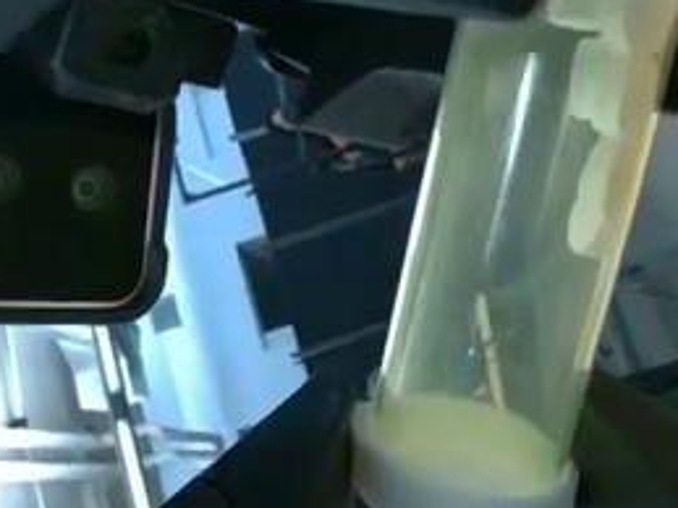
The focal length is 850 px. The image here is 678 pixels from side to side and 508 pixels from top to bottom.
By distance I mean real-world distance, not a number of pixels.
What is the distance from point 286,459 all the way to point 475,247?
0.093ft

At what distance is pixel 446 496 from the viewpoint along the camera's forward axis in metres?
0.085

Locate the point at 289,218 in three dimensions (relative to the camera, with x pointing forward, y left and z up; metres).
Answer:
(3.672, 0.210, 0.151)

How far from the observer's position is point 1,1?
97 mm

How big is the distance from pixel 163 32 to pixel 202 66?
12 mm

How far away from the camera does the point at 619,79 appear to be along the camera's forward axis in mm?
80

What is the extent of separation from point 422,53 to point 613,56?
51mm

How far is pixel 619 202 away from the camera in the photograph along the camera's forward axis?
8.4cm

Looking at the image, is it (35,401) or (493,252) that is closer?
(493,252)

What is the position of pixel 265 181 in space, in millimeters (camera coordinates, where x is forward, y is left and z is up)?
(3707, 314, 311)

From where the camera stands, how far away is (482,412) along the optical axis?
8.8cm

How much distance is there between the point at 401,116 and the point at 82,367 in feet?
12.755

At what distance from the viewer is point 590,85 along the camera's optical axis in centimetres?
8.0

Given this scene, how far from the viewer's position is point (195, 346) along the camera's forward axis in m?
3.828

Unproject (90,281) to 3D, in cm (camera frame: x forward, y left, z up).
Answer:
(15.3, 4.4, -0.5)

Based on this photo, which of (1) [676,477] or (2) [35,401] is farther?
(2) [35,401]

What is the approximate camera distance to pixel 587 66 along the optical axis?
0.080 m

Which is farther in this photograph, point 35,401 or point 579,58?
point 35,401

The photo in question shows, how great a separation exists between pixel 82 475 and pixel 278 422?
153.46 inches

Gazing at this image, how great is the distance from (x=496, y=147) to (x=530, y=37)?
0.036 feet

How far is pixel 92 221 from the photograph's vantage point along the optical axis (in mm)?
152
